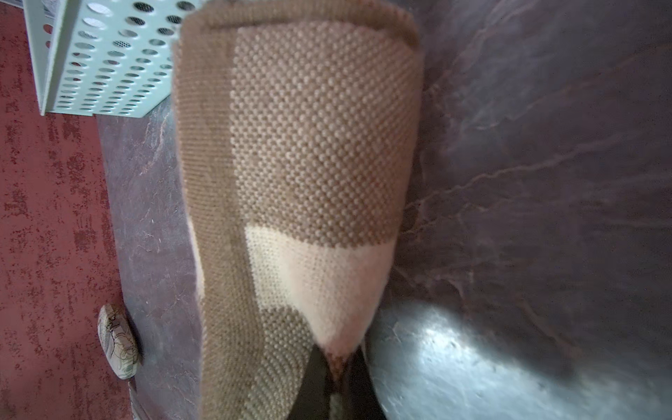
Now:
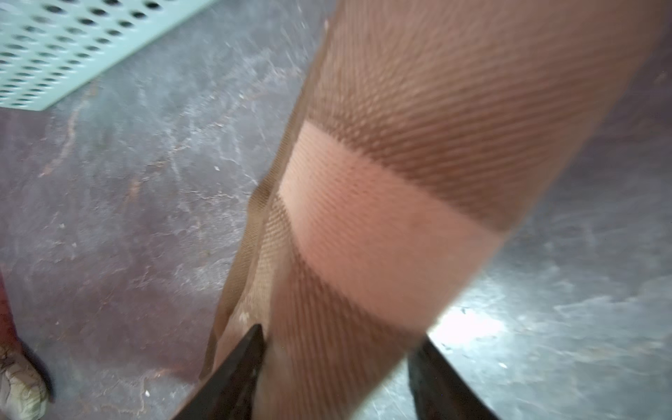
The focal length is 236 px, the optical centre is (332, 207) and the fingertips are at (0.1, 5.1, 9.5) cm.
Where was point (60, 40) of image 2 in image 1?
[144, 53]
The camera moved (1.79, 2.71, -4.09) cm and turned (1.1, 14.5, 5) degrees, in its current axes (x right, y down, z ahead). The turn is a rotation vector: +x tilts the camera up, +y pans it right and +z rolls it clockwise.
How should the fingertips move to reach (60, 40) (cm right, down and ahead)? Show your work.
Same point in image 1: (144, 53)
Lens distortion: small
Without the rotation = (144, 53) rotated by (-1.1, -14.5, -5) degrees = (4, 38)
Shift in x = 4 − 60 = -56 px
Pixels from centre = 4 − 332 = -328 px
Depth = (focal length × move right − pixels from centre × move ahead) / shift = (236 × 1.79 − (-328) × (-4.09)) / (-56) = (422.44 − 1341.52) / (-56) = -919.08 / (-56) = 16.4 cm
Right of the camera ≈ -19.0 cm
Down from the camera ≈ -10.9 cm
Offset = (right, down, depth) − fingertips = (-19.0, -10.9, 16.4) − (0.1, 5.1, 9.5) = (-19.1, -16.0, 6.9) cm
Between the fingers? no
